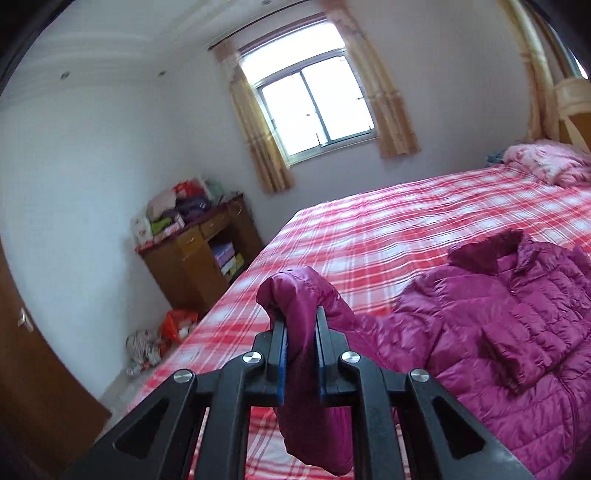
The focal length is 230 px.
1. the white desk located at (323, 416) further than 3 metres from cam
white desk not visible
2. From the camera's point of view, is the point at (255, 386) or the point at (174, 229) farther away?
the point at (174, 229)
3. I need the actual distance from the cluttered wooden desk located at (196, 259) to the point at (245, 151), not the on-screen one. No need to be exact.
about 1.3 metres
